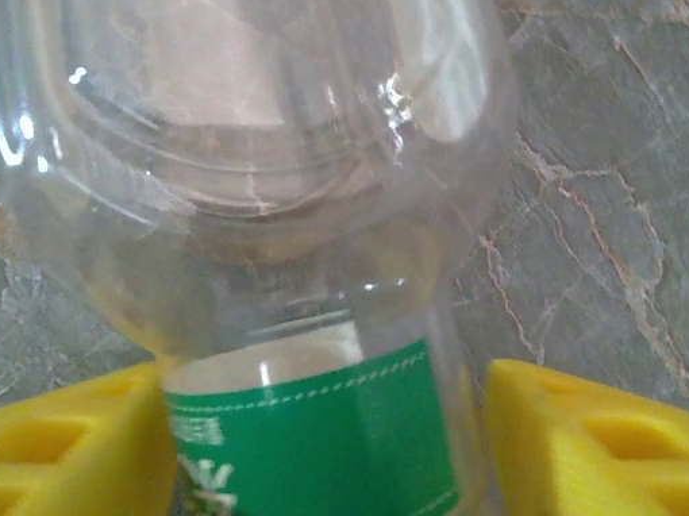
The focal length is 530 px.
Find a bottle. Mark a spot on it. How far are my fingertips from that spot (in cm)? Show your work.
Where the fingertips would meet: pixel (335, 386), depth: about 9.3 cm
Bottle: pixel (251, 76), depth: about 10.8 cm
Ahead = object depth - fingertip depth = 10.8 - 9.3 = 1.5 cm
Right of the fingertips: about -1.7 cm
Down from the fingertips: about -5.8 cm
Distance = sqrt(ahead^2 + right^2 + down^2) = sqrt(1.5^2 + (-1.7)^2 + (-5.8)^2) = 6.2 cm
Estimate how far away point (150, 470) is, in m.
0.08
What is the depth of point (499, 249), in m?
0.11
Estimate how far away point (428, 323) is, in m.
0.11
